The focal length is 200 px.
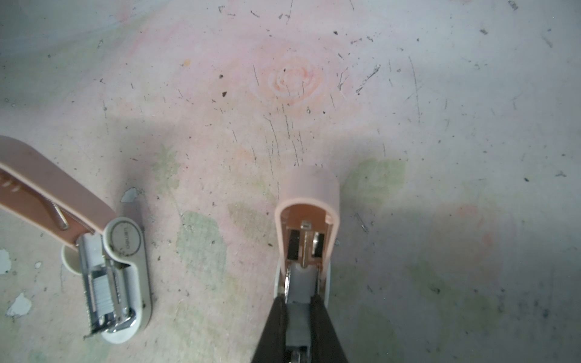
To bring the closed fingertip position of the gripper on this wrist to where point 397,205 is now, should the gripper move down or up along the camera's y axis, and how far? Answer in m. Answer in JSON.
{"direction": "up", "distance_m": 0.041}

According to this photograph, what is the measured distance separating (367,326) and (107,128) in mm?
223

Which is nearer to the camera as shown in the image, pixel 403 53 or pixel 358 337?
pixel 358 337

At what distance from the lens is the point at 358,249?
12.5cm

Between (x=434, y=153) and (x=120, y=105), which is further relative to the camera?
(x=120, y=105)

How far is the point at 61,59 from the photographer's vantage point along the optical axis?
17.5cm

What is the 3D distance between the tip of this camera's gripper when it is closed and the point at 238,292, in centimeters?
4.7

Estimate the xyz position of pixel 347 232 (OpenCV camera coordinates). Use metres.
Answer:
(0.032, 0.025, 0.127)

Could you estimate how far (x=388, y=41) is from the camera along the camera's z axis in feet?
0.505

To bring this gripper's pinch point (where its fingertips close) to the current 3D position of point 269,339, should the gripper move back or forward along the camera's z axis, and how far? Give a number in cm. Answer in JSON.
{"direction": "back", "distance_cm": 2.6}

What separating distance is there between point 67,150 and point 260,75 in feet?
0.514

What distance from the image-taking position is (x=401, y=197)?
0.425 feet

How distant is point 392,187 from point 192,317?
145 millimetres

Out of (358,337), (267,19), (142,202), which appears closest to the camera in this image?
(358,337)

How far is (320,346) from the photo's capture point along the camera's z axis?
0.215 ft

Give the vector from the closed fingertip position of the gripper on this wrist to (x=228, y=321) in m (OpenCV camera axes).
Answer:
(-0.039, 0.023, 0.028)

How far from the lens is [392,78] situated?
147 mm

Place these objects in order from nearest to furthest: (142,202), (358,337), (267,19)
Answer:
(358,337) < (142,202) < (267,19)

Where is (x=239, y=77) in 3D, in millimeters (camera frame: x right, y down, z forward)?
(-43, -81, 157)

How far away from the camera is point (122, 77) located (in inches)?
6.54

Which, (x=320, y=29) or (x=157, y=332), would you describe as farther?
(x=320, y=29)

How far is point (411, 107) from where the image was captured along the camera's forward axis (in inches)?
5.57

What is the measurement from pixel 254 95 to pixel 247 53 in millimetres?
36

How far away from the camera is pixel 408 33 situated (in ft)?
0.505

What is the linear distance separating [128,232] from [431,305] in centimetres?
18.4

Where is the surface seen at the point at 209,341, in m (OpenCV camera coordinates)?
(-0.051, 0.084, 0.121)
